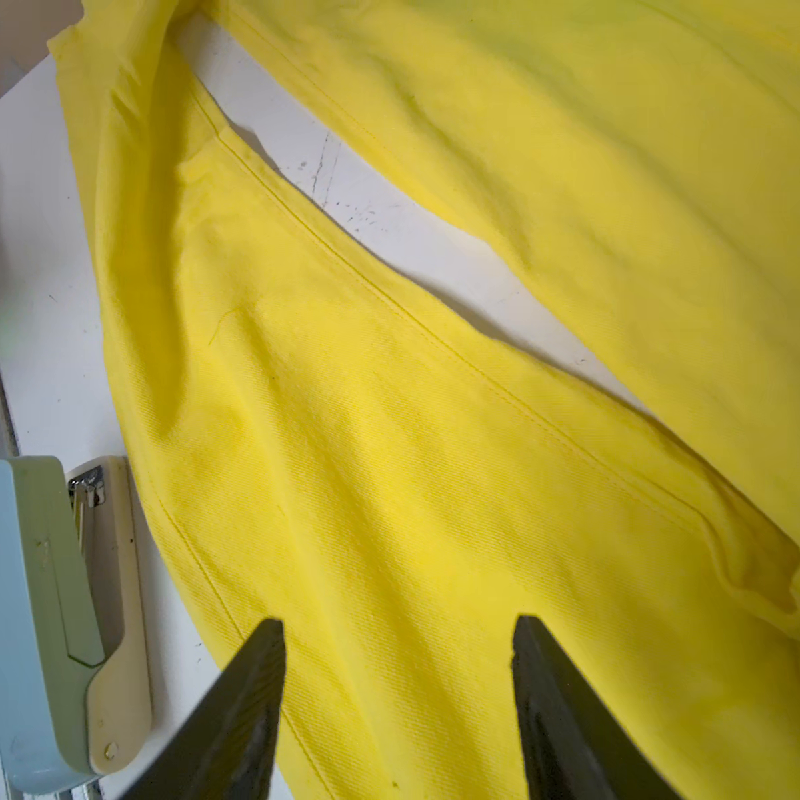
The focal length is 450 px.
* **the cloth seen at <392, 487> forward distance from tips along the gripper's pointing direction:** 110 mm
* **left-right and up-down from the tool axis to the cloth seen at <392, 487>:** right 1 mm; down 49 mm
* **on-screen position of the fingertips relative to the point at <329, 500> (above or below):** below
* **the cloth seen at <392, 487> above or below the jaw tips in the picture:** above
